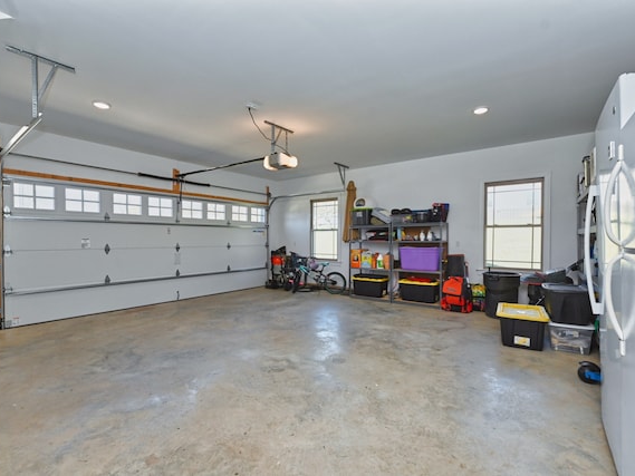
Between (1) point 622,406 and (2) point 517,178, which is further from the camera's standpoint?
(2) point 517,178

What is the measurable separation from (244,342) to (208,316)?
5.07 feet

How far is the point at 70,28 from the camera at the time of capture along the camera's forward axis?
235 centimetres

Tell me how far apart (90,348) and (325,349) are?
265 cm

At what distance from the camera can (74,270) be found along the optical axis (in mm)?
4951

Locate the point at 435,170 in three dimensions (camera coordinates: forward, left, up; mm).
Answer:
(5987, -2276, 1306)

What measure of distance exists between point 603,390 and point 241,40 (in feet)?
11.7

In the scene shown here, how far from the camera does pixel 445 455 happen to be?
1.81 meters

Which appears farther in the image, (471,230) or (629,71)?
(471,230)

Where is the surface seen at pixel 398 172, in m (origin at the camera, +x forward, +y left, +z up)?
(6.45, -1.69, 1.36)

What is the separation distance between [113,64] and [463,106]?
144 inches

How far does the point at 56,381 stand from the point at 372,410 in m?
2.70

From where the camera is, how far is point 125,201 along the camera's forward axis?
18.2 feet

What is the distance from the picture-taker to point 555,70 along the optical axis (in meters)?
2.88

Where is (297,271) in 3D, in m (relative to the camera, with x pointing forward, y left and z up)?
(7.27, 0.46, -0.78)

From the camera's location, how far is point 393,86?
126 inches

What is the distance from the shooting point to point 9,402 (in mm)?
2408

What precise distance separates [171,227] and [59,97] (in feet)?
9.81

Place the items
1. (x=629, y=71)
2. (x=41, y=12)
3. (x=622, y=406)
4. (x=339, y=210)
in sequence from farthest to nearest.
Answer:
(x=339, y=210), (x=629, y=71), (x=41, y=12), (x=622, y=406)

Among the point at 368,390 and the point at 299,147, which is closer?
the point at 368,390

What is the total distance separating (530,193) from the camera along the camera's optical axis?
512 cm

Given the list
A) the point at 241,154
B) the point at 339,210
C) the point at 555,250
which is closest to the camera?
the point at 555,250

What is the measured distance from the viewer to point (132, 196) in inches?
222
